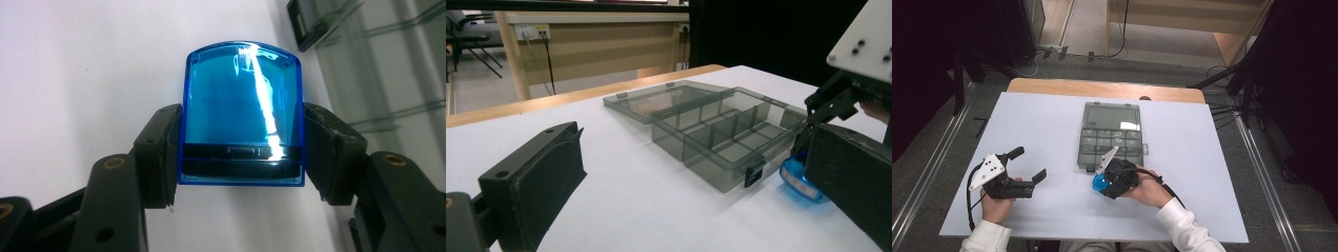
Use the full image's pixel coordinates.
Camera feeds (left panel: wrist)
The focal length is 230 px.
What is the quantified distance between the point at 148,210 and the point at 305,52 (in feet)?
0.392

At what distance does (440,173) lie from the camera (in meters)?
0.120

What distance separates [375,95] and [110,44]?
5.83 inches

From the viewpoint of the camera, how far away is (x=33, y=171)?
0.118 metres

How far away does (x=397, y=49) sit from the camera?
0.127 m

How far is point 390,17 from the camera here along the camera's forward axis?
5.07 inches

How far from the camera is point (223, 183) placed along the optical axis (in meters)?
0.088

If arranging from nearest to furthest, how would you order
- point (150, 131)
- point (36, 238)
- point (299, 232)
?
point (36, 238) → point (150, 131) → point (299, 232)

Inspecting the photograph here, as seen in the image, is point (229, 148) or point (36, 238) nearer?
point (36, 238)

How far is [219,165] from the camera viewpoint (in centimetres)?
8.8

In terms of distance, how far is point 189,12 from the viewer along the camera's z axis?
0.419 feet

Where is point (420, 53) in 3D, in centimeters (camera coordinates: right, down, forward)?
(11.0, -4.0, 12.7)

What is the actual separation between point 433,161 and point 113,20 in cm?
19.0

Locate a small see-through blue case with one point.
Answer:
(242, 105)

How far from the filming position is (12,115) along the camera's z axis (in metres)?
0.121

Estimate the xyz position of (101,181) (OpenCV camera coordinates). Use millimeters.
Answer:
(-33, 15, 62)

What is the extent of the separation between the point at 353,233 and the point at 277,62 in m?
0.095

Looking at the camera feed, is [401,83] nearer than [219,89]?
No
